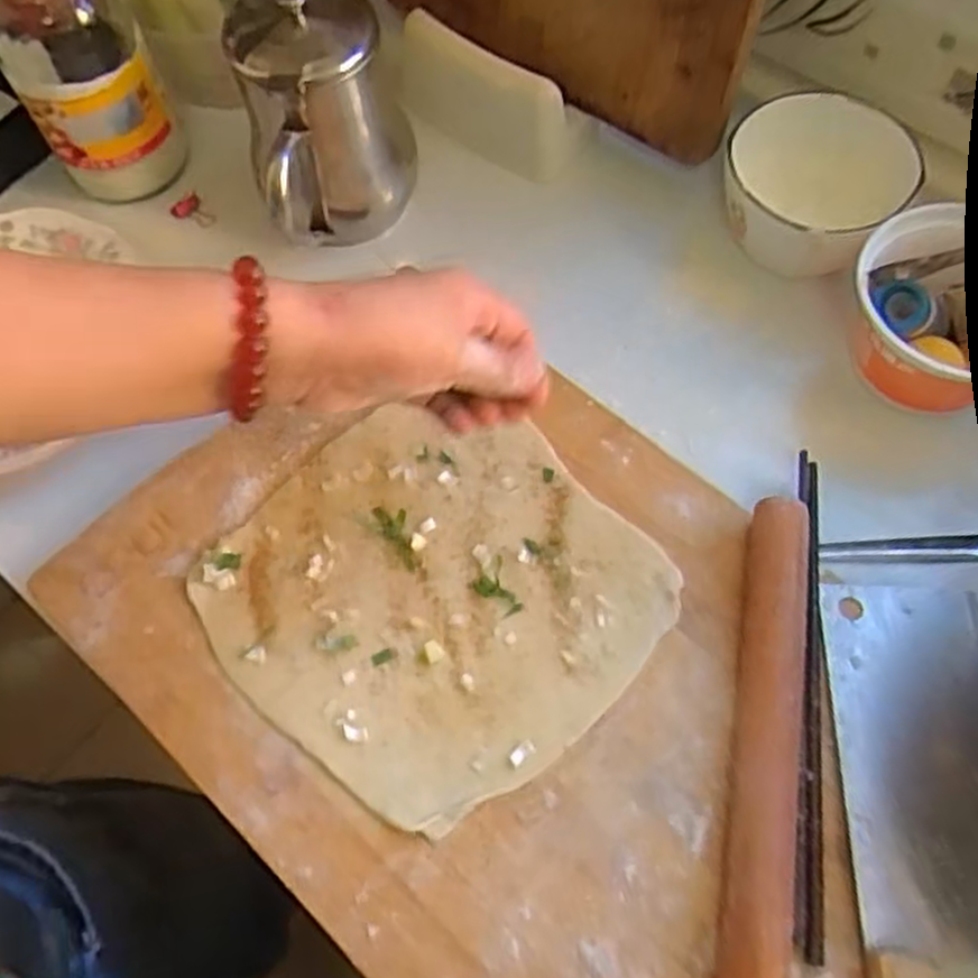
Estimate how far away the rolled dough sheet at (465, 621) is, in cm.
46.6
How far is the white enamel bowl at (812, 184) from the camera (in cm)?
54.3
